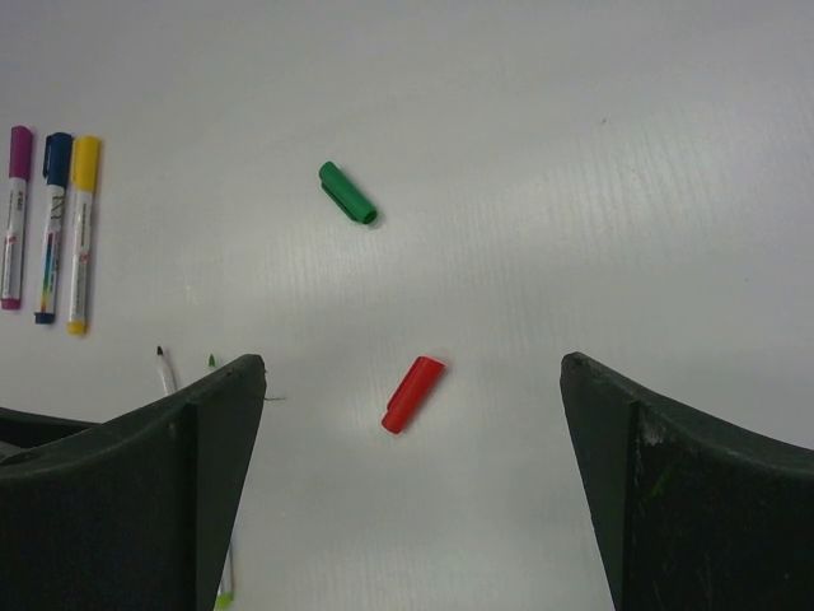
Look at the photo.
If both were the same real size, which would look bigger in the photo: the blue-capped pen at [57, 143] or the red cap at [425, 372]?
the red cap
If this picture were rotated 180 degrees, would the yellow-capped pen at [85, 147] end up to the left or right of the red cap at [425, 372]?
right
Is the sign of range_to(the purple cap at [20, 134]) minus range_to(the red cap at [425, 372]) positive or negative?
positive
Sweeping across the image from its left edge, which of the green cap at [346, 196] or the yellow-capped pen at [85, 147] would the gripper draw level with first?
the yellow-capped pen
To grab the green cap at [346, 196] from the side while staying clear of the purple cap at [20, 134], approach from its right or left side, camera's view?
right
From the wrist camera's view, if the gripper slides right, is it moving away from or toward the purple cap at [20, 134]?
away from
